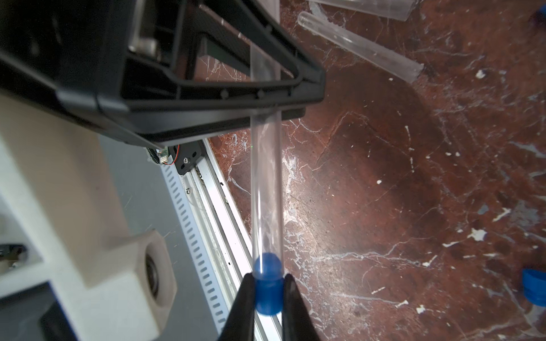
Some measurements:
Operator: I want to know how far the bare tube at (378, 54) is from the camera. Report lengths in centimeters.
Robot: About 19.8 cm
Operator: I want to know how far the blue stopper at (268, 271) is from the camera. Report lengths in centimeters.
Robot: About 8.5 cm
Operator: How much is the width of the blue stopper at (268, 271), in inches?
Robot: About 0.5 in
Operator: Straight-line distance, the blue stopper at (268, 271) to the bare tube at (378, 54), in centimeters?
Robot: About 22.3 cm
